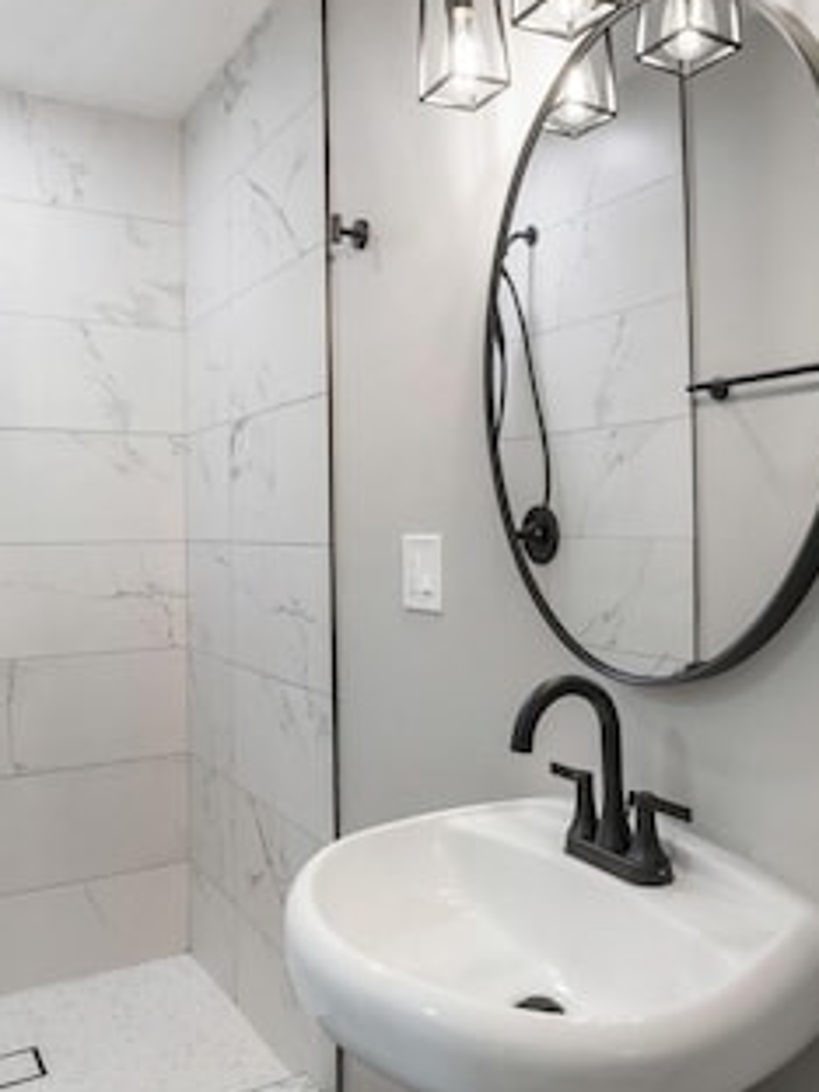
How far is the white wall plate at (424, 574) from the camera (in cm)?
162.4
